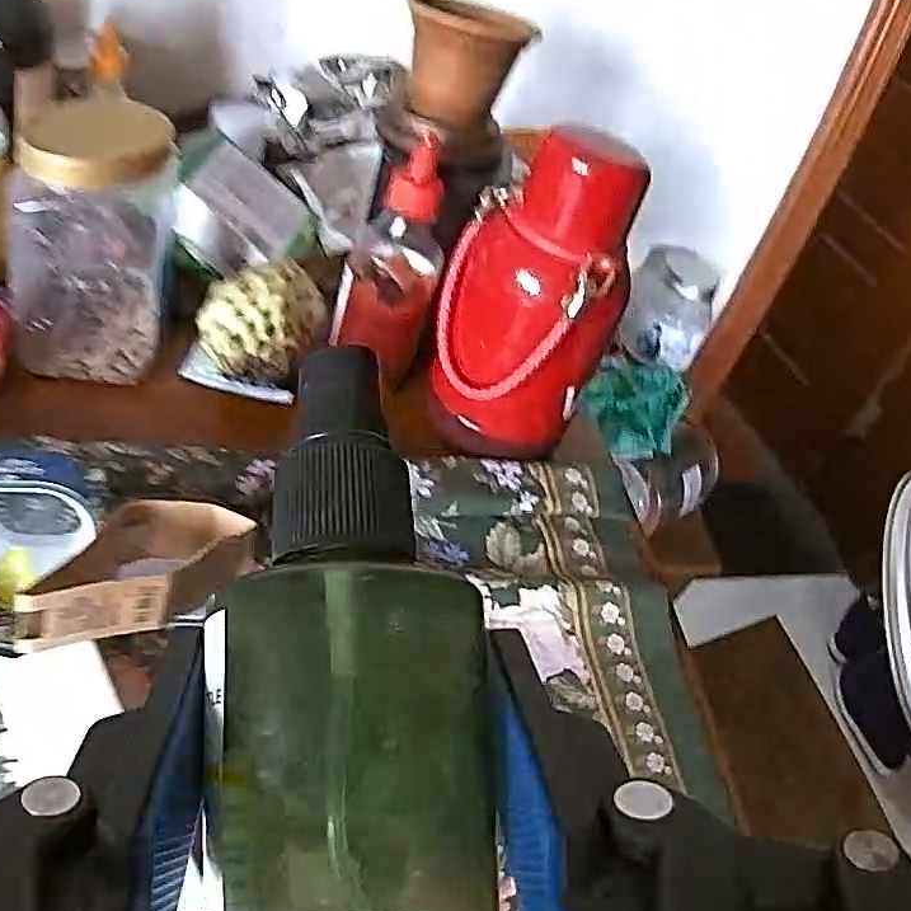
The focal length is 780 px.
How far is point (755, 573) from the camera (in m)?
1.495
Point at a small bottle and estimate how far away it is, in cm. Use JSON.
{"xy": [394, 264], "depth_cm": 45.6}
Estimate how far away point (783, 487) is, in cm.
169.8
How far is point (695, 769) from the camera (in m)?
0.359
